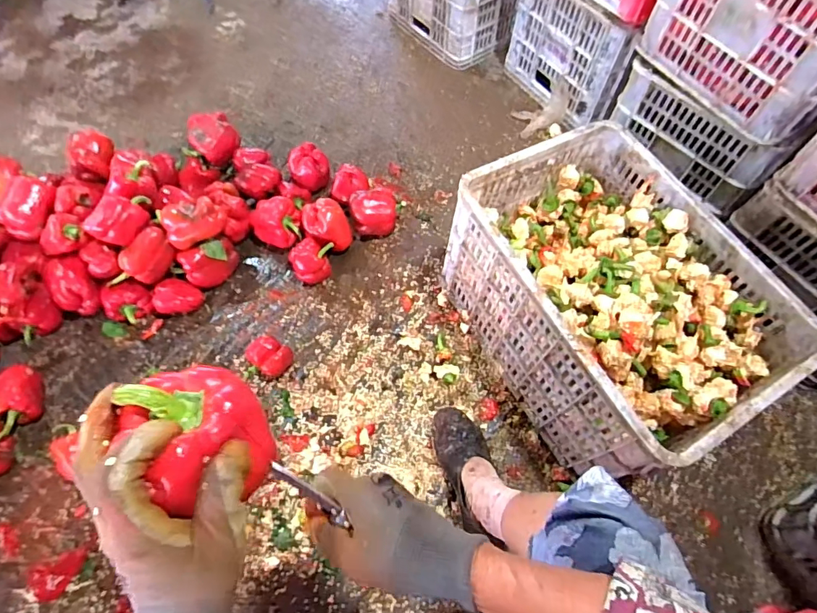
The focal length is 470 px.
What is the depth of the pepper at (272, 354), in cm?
88.2
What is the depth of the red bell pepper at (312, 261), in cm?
99.0
